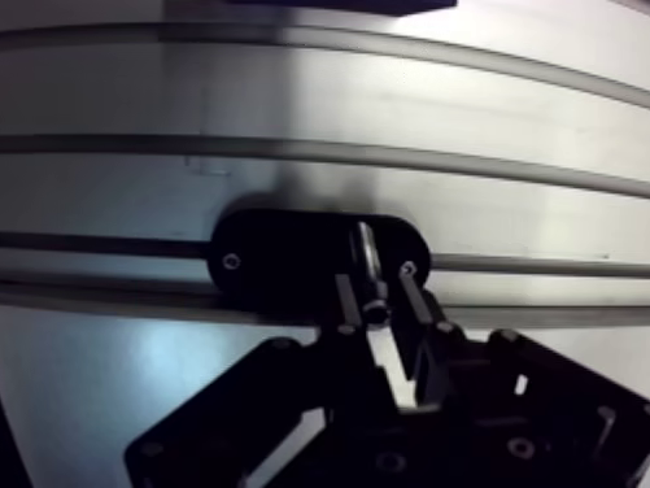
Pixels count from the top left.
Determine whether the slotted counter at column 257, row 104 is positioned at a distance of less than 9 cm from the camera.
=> No
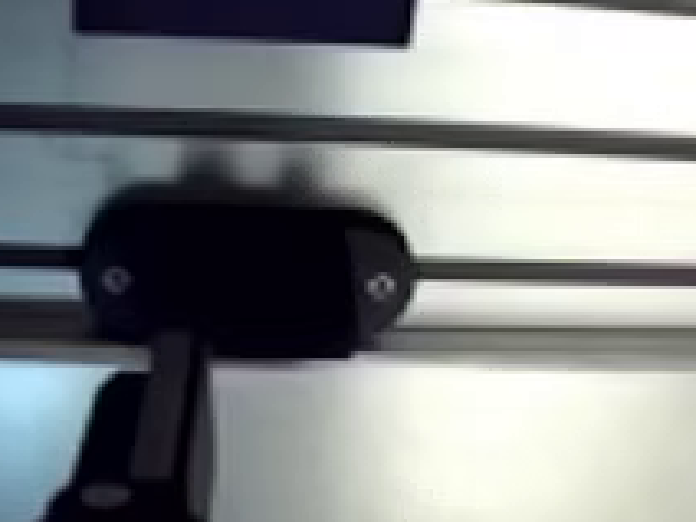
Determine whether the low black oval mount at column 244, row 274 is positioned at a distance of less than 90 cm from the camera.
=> Yes
